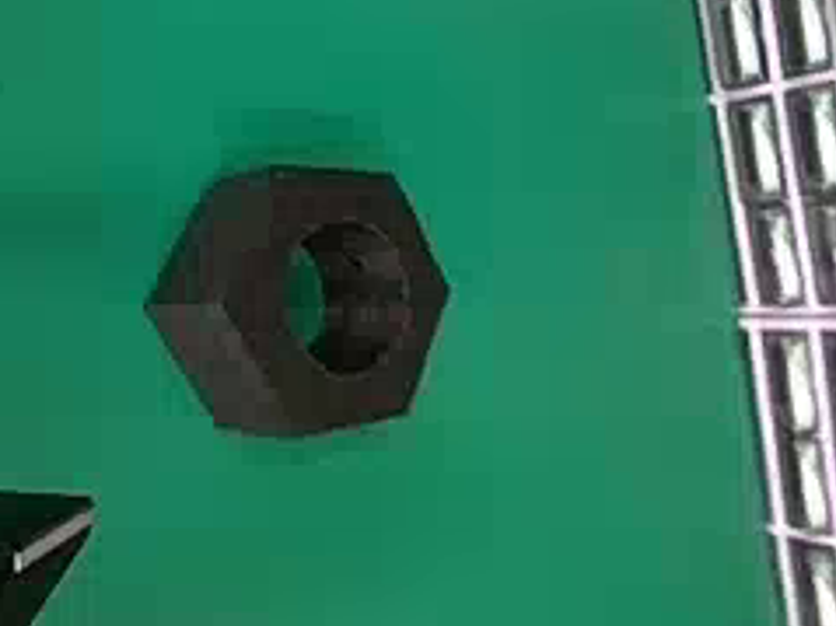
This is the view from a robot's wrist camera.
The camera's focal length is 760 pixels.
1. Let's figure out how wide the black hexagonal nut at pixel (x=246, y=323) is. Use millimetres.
102 millimetres
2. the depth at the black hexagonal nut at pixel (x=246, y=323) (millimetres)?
222 millimetres
